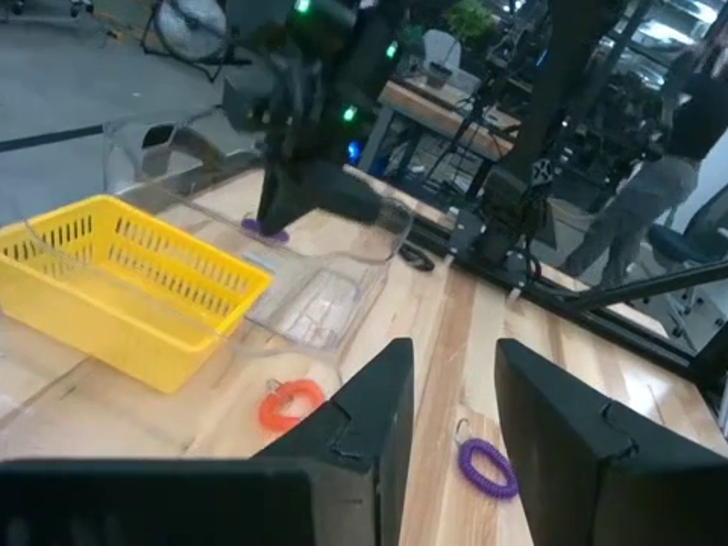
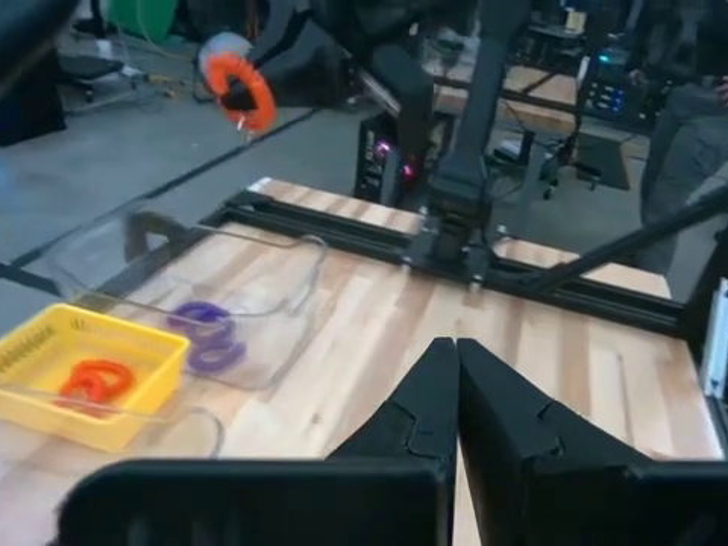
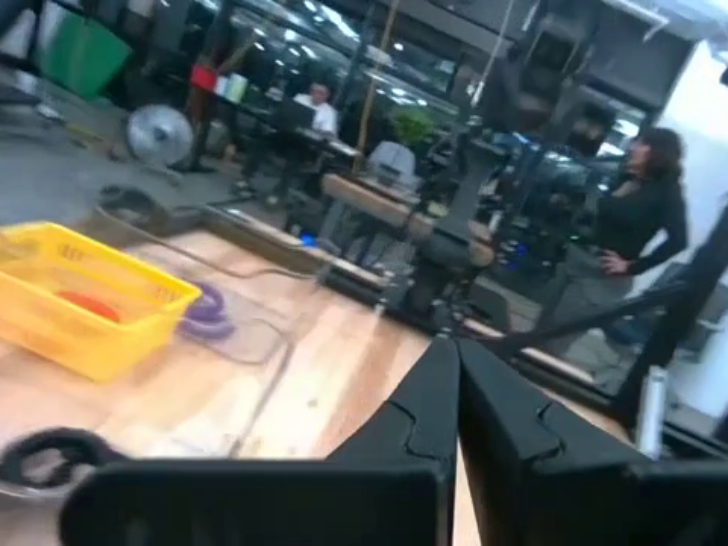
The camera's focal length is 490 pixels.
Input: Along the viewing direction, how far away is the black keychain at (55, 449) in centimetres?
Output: 29.4 centimeters, roughly.
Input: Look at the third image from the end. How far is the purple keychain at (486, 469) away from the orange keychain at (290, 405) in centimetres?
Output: About 16.6 centimeters.
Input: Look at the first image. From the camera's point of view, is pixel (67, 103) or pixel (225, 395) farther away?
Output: Looks like pixel (67, 103).
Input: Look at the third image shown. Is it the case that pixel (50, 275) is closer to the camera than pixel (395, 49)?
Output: Yes.
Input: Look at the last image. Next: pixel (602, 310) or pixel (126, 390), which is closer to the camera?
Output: Pixel (126, 390) sits closer.
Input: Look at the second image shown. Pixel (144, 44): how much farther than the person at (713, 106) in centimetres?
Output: 354.8 centimeters.
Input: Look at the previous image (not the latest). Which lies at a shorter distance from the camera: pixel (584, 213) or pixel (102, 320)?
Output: Pixel (102, 320) is closest.
